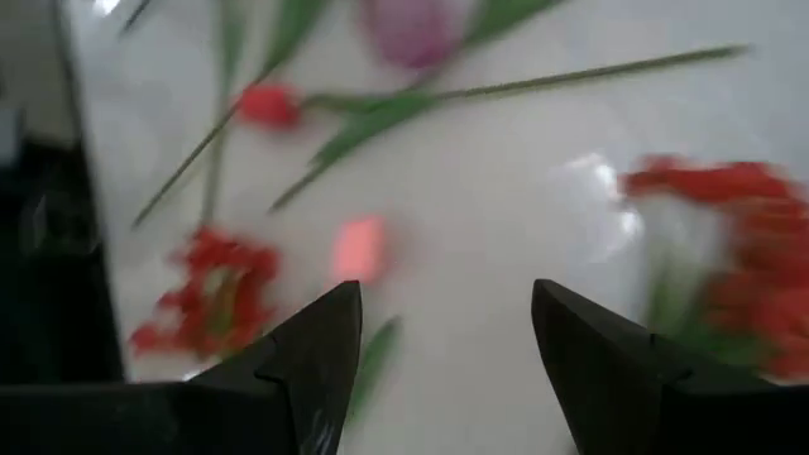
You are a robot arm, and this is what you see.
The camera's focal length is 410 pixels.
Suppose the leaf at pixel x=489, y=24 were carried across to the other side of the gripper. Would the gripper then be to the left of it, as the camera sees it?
no
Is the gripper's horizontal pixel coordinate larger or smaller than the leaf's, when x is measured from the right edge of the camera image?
larger
